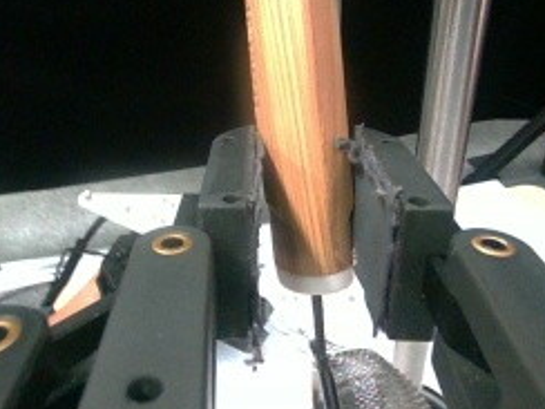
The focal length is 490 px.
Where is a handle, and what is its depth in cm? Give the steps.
Position in the image: (298, 70)
Edge pixels: (253, 88), (345, 83)
Size in pixels = sqrt((345 - 253)**2 + (88 - 83)**2) = 92 px
True size ~ 2.1 cm
Distance from the camera = focal length * true size / size in pixels = 490 * 2.1 / 92 = 11.2 cm
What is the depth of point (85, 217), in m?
1.54
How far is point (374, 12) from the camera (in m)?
1.21
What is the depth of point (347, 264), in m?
0.11
